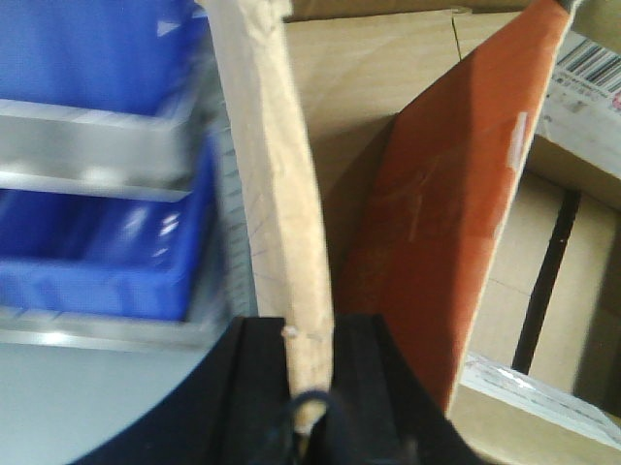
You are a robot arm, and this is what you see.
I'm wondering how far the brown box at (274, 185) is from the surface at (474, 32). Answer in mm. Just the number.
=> 278
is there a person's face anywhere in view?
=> no, there's no face in view.
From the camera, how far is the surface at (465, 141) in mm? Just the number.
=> 207
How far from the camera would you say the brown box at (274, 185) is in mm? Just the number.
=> 96
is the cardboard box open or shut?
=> open
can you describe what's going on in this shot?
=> a dark gripper is at the bottom of the view, with a blurry tan strip running up from it. to the right there's a brown cardboard box with a flat reddish-orange item standing in it and white labels nearby. on the left, out of focus, are some blue bins and pale grey bars.
